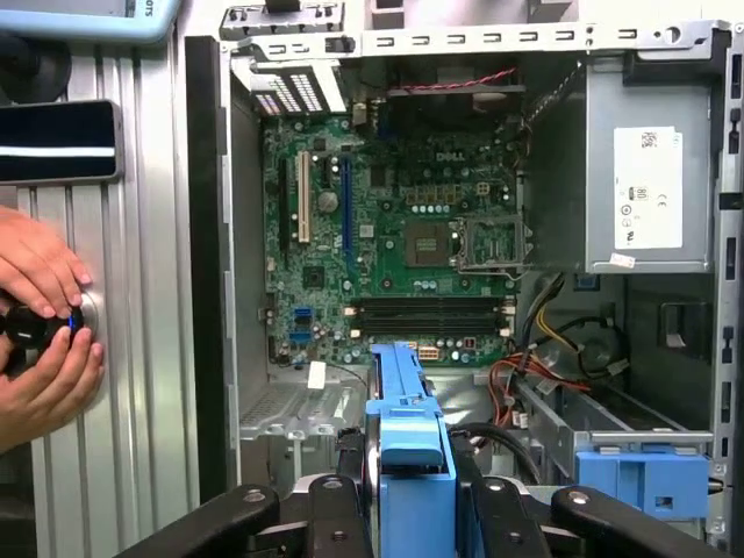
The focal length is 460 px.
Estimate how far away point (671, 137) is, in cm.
29.2
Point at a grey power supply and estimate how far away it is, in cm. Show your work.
Pixel: (651, 174)
Edge pixels: (620, 61), (620, 272)
Size in the image = 272 - 61 = 211 px
Real size: about 13.5 cm
Depth = focal length * real size / size in the image = 460 * 13.5 / 211 = 29.4 cm
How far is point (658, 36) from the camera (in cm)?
27.6
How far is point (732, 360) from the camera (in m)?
0.29
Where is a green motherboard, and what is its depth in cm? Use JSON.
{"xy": [396, 234], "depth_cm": 44.5}
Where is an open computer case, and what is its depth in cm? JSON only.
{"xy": [247, 238], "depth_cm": 40.7}
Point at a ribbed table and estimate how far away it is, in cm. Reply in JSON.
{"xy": [147, 349], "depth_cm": 48.5}
